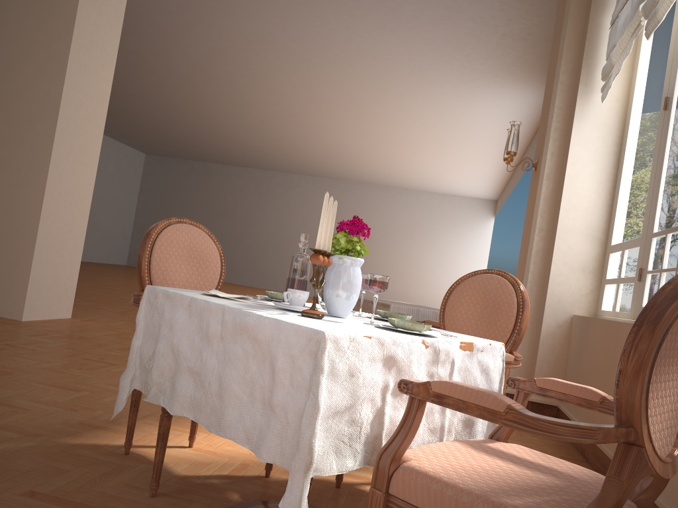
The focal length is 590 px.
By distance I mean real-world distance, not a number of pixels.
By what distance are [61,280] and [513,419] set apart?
5.14m

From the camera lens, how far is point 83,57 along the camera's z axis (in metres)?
5.17

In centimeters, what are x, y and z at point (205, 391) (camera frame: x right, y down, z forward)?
(-33, 33, 146)

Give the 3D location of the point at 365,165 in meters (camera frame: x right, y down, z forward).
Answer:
(0.75, -2.67, 16.42)

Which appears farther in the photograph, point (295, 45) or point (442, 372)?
point (295, 45)

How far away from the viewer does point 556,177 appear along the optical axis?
14.6 feet

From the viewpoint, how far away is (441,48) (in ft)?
25.5

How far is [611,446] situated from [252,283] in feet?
57.4

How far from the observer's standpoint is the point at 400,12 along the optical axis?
693 cm

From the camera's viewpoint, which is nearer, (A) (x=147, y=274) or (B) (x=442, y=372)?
(B) (x=442, y=372)

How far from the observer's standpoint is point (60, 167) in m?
5.10

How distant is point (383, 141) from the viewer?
1336cm

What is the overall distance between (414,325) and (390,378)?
181 mm

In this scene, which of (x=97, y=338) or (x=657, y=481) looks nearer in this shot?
(x=657, y=481)

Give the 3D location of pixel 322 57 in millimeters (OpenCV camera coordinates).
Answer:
(-242, -3049, 8771)

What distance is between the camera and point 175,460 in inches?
88.3

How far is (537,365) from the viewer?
166 inches

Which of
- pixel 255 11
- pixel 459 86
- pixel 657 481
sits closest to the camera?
pixel 657 481

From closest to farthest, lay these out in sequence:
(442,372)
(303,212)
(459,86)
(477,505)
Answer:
(477,505) → (442,372) → (459,86) → (303,212)

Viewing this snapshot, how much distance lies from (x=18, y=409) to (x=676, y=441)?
250cm

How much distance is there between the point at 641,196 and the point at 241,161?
1644 cm

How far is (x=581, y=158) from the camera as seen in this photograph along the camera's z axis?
4253 mm

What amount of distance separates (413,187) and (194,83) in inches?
360
